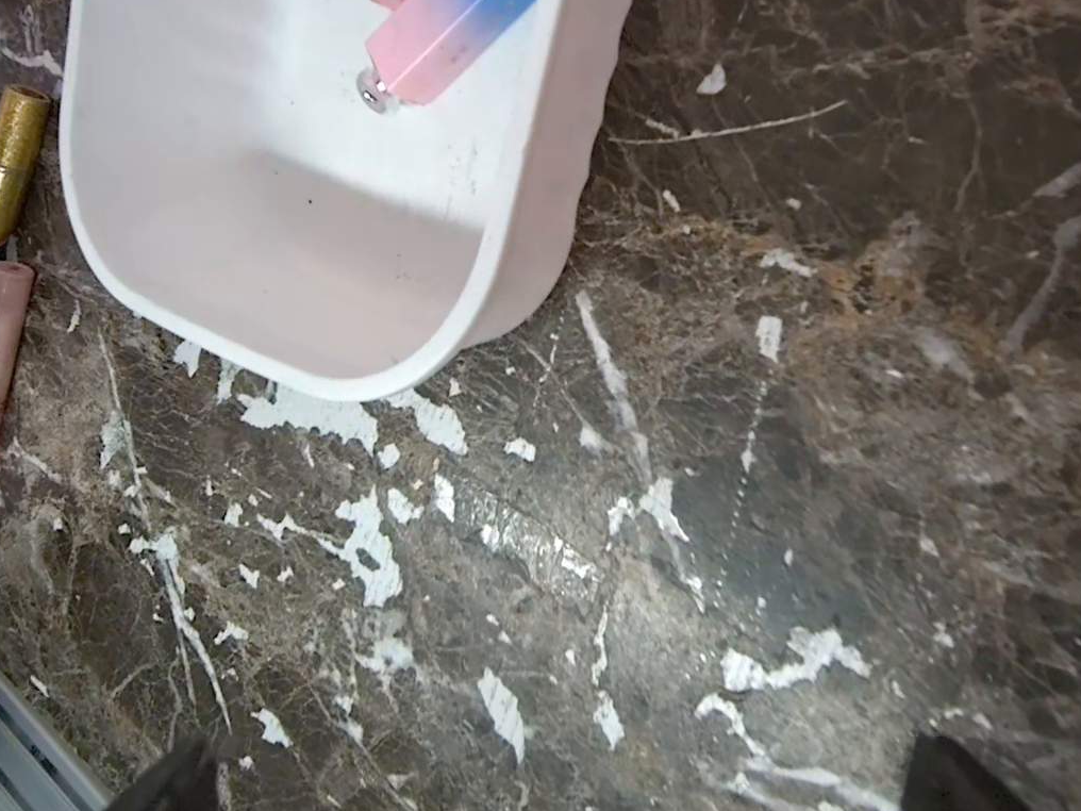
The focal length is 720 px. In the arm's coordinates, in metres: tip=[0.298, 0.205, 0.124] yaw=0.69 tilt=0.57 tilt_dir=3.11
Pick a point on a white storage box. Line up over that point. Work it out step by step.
White storage box: at (344, 242)
Going straight down, the gripper lands at: (744, 461)
Gap right in the image ≈ -0.144 m
Gap up in the image ≈ 0.055 m
Image right, in the arm's axes = (cos(yaw), sin(yaw)) = (cos(0.69), sin(0.69)) = (0.771, 0.637)
Image up, in the arm's axes = (-sin(yaw), cos(yaw)) = (-0.637, 0.771)
Move = gap right * image right + gap up * image up = -0.144 * (0.771, 0.637) + 0.055 * (-0.637, 0.771) = (-0.146, -0.049) m
Goal = tip + move = (0.298, 0.205) + (-0.146, -0.049) = (0.152, 0.156) m
Length of the move = sqrt((-0.146)^2 + (-0.049)^2) = 0.154 m
Lined up before the move (within 0.02 m)? 0.154 >= 0.02, so no
